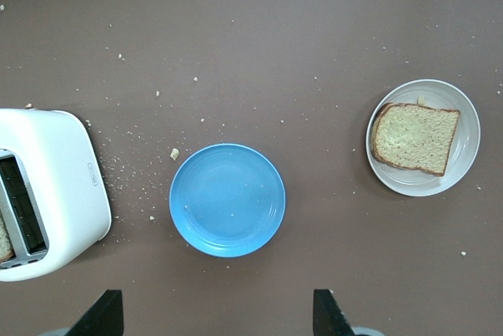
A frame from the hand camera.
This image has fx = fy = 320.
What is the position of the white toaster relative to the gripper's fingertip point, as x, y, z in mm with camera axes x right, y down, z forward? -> (-243, -85, 234)
